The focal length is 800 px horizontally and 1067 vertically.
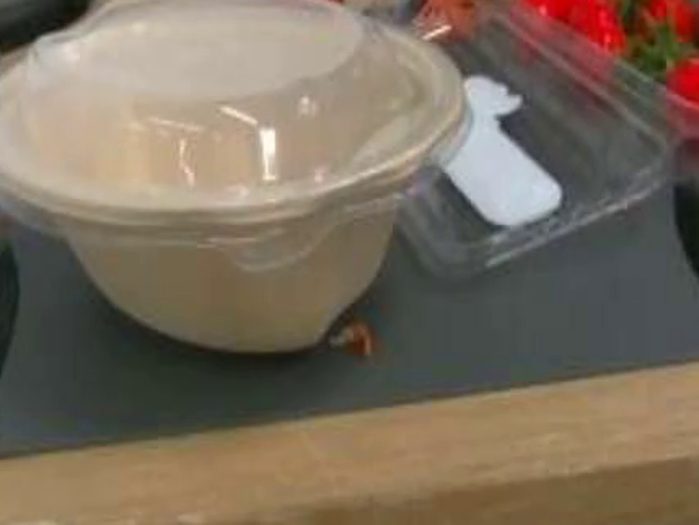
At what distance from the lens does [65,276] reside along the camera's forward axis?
356 mm

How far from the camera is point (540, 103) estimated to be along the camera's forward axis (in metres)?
0.398

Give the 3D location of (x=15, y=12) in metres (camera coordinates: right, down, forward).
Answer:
(-0.285, -0.159, 0.640)

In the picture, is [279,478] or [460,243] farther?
[460,243]

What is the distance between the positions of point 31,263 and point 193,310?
13.4 centimetres

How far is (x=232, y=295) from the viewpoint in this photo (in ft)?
0.879

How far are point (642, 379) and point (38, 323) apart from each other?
0.237m

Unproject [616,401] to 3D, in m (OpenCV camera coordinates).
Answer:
(0.083, 0.032, 0.263)

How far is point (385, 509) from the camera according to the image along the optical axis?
250 millimetres

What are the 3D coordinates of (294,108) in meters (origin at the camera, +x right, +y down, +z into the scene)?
(-0.019, -0.039, 0.263)

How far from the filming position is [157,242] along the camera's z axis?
234 millimetres

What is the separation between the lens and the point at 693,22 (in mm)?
430

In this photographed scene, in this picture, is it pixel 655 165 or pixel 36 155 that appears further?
pixel 655 165

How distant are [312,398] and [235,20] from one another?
0.124 meters

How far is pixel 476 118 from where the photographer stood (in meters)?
0.401

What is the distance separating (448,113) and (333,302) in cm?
6.6

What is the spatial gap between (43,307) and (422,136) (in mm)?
188

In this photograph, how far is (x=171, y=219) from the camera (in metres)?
0.229

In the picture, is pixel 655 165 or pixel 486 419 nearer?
pixel 486 419

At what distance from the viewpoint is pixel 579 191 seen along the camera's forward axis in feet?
1.110

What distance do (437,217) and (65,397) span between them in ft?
0.526
